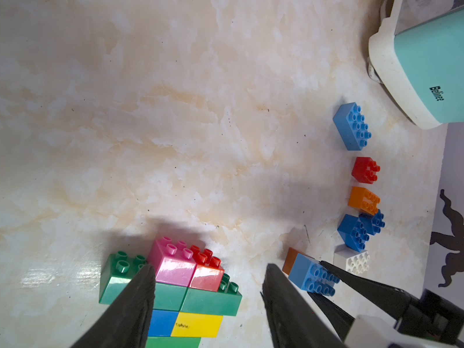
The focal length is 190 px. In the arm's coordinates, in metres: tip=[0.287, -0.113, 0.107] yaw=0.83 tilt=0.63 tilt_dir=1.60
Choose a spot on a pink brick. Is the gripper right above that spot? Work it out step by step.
Pink brick: pixel (171, 259)
Spot straight below the gripper: (159, 221)
Error right in the image ≈ 0.001 m
Error up in the image ≈ -0.019 m
Image right, in the arm's axes = (cos(yaw), sin(yaw)) = (cos(0.83), sin(0.83)) = (0.675, 0.738)
Image up, in the arm's axes = (-sin(yaw), cos(yaw)) = (-0.738, 0.675)
Move = error right × image right + error up × image up = 0.001 × (0.675, 0.738) + (-0.019) × (-0.738, 0.675) = (0.015, -0.012) m
Goal = tip + move = (0.287, -0.113) + (0.015, -0.012) = (0.302, -0.125) m
Distance to move = √(0.015² + (-0.012)²) = 0.019 m
Lined up (within 0.02 m)? 0.019 < 0.02, so yes
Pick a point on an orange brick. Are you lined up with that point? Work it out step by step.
Orange brick: pixel (364, 201)
Spot straight below the gripper: (159, 221)
Error right in the image ≈ 0.324 m
Error up in the image ≈ -0.012 m, ignoring height (the point only appears above the landing spot because of the viewpoint)
Image right, in the arm's axes = (cos(yaw), sin(yaw)) = (cos(0.83), sin(0.83)) = (0.675, 0.738)
Image up, in the arm's axes = (-sin(yaw), cos(yaw)) = (-0.738, 0.675)
Move = error right × image right + error up × image up = 0.324 × (0.675, 0.738) + (-0.012) × (-0.738, 0.675) = (0.228, 0.231) m
Goal = tip + move = (0.287, -0.113) + (0.228, 0.231) = (0.515, 0.118) m
Distance to move = √(0.228² + 0.231²) = 0.325 m
Lined up (within 0.02 m)? 0.325 ≥ 0.02, so no
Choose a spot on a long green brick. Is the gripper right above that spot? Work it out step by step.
Long green brick: pixel (202, 301)
Spot straight below the gripper: (159, 221)
Error right in the image ≈ 0.029 m
Error up in the image ≈ -0.061 m
Image right, in the arm's axes = (cos(yaw), sin(yaw)) = (cos(0.83), sin(0.83)) = (0.675, 0.738)
Image up, in the arm's axes = (-sin(yaw), cos(yaw)) = (-0.738, 0.675)
Move = error right × image right + error up × image up = 0.029 × (0.675, 0.738) + (-0.061) × (-0.738, 0.675) = (0.065, -0.020) m
Goal = tip + move = (0.287, -0.113) + (0.065, -0.020) = (0.352, -0.133) m
Distance to move = √(0.065² + (-0.020)²) = 0.068 m
Lined up (within 0.02 m)? 0.068 ≥ 0.02, so no
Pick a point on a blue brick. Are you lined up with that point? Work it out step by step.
Blue brick: pixel (349, 120)
Spot straight below the gripper: (159, 221)
Error right in the image ≈ 0.267 m
Error up in the image ≈ 0.103 m
Image right, in the arm's axes = (cos(yaw), sin(yaw)) = (cos(0.83), sin(0.83)) = (0.675, 0.738)
Image up, in the arm's axes = (-sin(yaw), cos(yaw)) = (-0.738, 0.675)
Move = error right × image right + error up × image up = 0.267 × (0.675, 0.738) + 0.103 × (-0.738, 0.675) = (0.104, 0.267) m
Goal = tip + move = (0.287, -0.113) + (0.104, 0.267) = (0.391, 0.154) m
Distance to move = √(0.104² + 0.267²) = 0.287 m
Lined up (within 0.02 m)? 0.287 ≥ 0.02, so no
